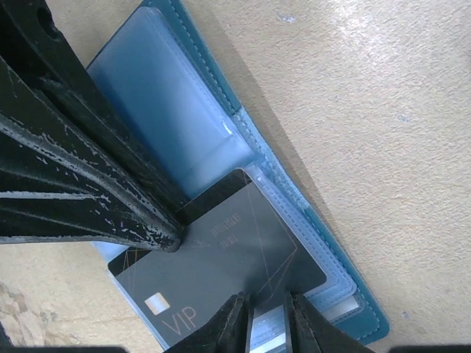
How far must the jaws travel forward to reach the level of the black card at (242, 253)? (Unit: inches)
roughly 0.7 in

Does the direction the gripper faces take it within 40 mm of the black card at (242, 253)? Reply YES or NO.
YES

